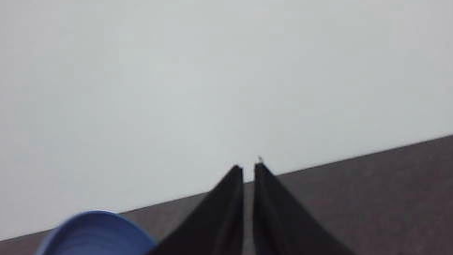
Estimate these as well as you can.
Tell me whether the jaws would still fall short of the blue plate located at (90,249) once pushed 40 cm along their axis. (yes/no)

no

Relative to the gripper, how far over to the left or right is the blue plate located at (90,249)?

Estimate: 13.8 cm left.

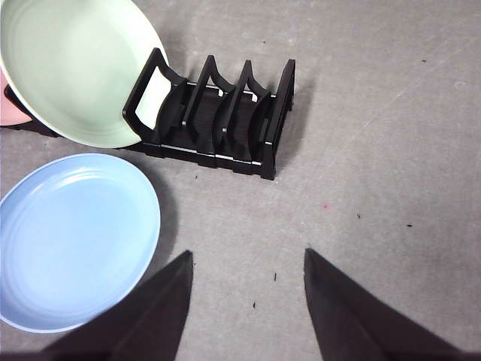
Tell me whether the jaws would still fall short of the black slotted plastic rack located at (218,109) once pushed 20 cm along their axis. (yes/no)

yes

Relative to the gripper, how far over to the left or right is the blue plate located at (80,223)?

Estimate: 19.2 cm left.

